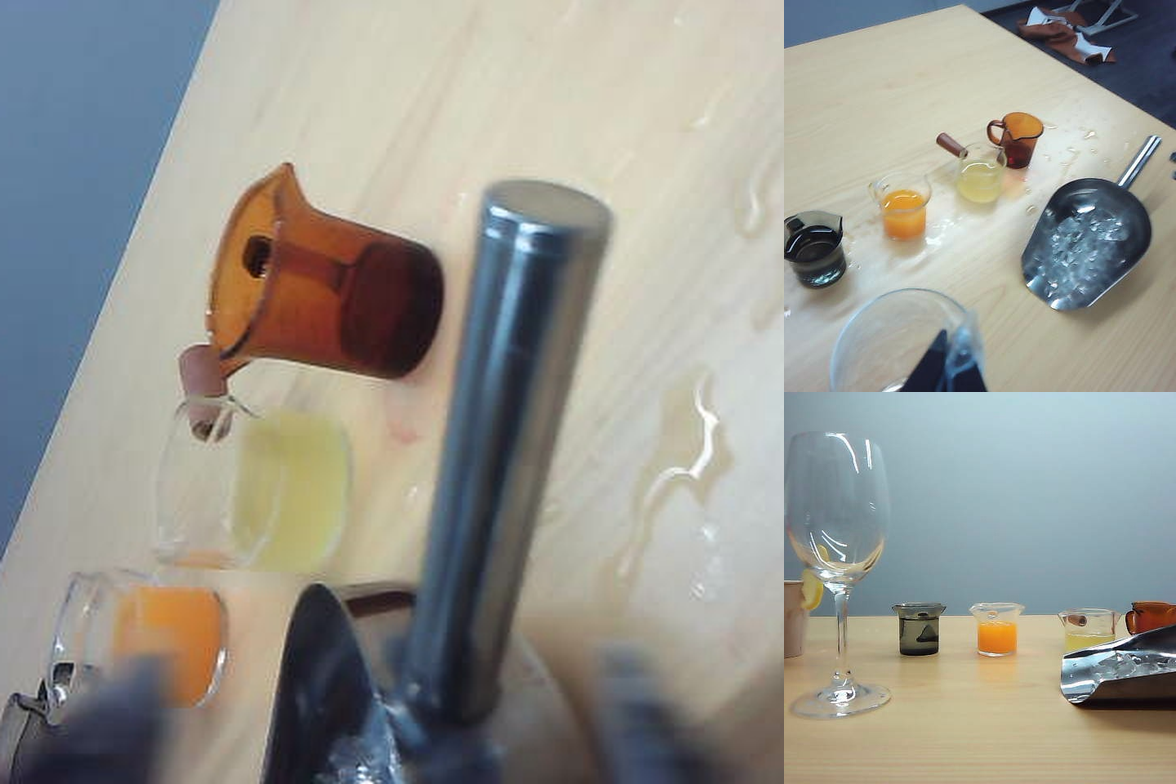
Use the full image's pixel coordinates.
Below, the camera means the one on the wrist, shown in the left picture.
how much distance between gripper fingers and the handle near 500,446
1.6 in.
